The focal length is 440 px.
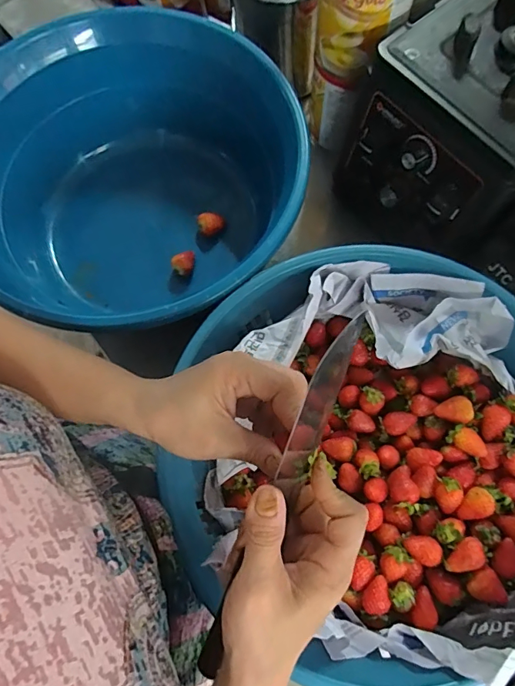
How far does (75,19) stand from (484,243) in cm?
52.1

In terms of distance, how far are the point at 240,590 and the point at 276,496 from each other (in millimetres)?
51

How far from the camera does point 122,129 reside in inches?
24.20

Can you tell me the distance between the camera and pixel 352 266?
0.429 m

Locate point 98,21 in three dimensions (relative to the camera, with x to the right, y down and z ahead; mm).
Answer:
(-179, -362, 531)

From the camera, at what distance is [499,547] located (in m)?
0.350

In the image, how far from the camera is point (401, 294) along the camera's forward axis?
0.443 meters

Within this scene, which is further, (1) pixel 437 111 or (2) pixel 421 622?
(1) pixel 437 111

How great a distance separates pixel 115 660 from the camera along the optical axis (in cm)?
18.4

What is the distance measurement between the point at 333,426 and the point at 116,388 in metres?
0.236

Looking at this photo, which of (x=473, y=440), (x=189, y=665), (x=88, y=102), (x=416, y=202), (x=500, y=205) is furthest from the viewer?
(x=88, y=102)

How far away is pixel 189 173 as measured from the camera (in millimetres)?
627

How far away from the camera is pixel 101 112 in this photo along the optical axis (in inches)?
23.47

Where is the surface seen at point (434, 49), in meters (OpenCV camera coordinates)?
(0.169, -0.275, 0.427)

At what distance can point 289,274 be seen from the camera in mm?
425

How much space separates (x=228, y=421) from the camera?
26.9 centimetres

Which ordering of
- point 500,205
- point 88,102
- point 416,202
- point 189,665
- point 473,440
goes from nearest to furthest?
point 189,665
point 473,440
point 500,205
point 416,202
point 88,102

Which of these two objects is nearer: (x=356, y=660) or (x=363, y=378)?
(x=356, y=660)

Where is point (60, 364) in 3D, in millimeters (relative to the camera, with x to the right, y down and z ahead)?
(-134, 16, 305)

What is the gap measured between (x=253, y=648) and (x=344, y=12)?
544 millimetres

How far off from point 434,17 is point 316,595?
0.523m

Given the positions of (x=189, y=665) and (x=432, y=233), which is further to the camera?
(x=432, y=233)

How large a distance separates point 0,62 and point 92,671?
0.600 metres
